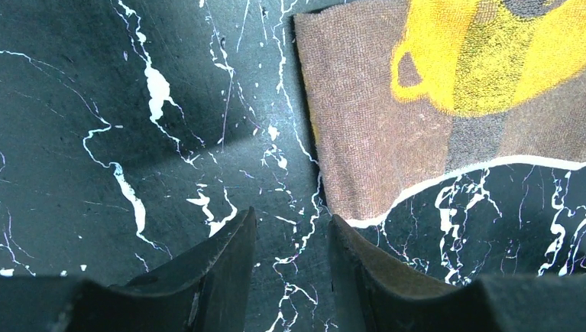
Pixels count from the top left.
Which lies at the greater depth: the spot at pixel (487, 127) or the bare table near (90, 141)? the spot at pixel (487, 127)
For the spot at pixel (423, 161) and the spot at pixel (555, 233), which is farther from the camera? the spot at pixel (555, 233)
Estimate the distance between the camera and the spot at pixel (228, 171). 8.1 inches
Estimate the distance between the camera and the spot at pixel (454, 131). 8.9 inches
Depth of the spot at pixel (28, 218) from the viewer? 7.1 inches
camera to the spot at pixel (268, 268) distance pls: 9.7 inches
